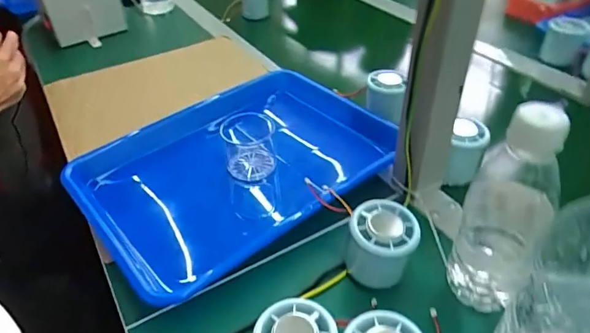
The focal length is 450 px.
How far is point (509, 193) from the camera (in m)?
0.307
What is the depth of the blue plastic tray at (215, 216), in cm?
51.3
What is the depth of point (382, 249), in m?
0.355
